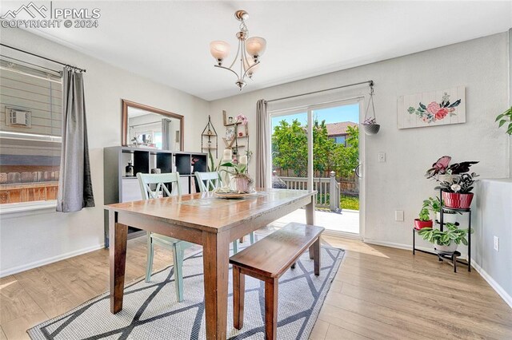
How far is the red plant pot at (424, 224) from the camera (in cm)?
238.9
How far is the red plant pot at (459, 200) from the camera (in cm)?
208.4
